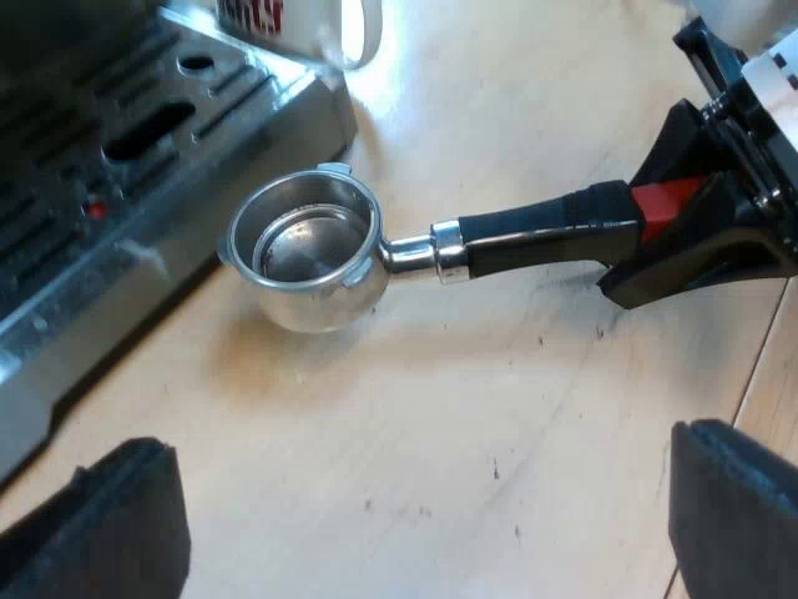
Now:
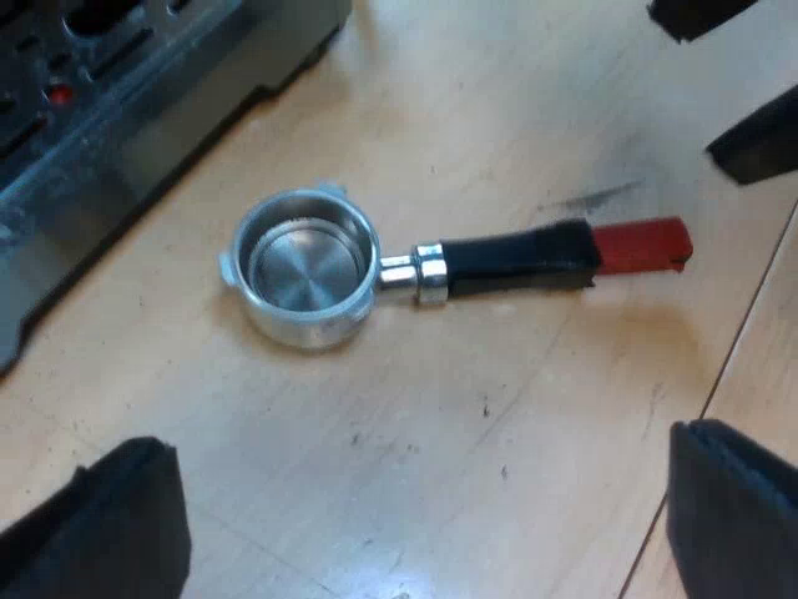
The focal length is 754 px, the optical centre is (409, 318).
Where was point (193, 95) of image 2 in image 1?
[213, 204]
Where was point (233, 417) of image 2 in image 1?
[250, 490]
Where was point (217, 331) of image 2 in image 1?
[236, 412]
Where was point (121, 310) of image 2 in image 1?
[148, 398]
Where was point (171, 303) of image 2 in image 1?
[194, 390]
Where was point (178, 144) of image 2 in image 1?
[201, 247]
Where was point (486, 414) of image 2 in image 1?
[497, 477]
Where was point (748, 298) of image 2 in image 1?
[752, 358]
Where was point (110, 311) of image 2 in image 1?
[138, 399]
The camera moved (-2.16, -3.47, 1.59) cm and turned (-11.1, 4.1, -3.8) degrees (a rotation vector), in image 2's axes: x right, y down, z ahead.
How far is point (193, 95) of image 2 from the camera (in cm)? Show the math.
Match in image 1: (213, 204)
Lens distortion: small
Corrected for the turn = (213, 204) rotated by (11.1, -4.1, 3.8) degrees = (156, 28)
Parallax in y = 28 - 95 = -67 px
Pixels from centre = 28 - 318 = -290 px
Depth = (focal length * move down - pixels from centre * move ahead) / parallax = (754 * (-3.47) - (-290) * 1.59) / (-67) = (-2616.38 - (-461.1)) / (-67) = -2155.28 / (-67) = 32.2 cm
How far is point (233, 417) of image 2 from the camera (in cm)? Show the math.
Match in image 1: (250, 490)
Lens distortion: small
Corrected for the turn = (250, 490) rotated by (11.1, -4.1, 3.8) degrees = (191, 330)
Parallax in y = 330 - 417 = -87 px
Pixels from centre = 330 - 318 = 12 px
Depth = (focal length * move down - pixels from centre * move ahead) / parallax = (754 * (-3.47) - 12 * 1.59) / (-87) = (-2616.38 - 19.08) / (-87) = -2635.46 / (-87) = 30.3 cm
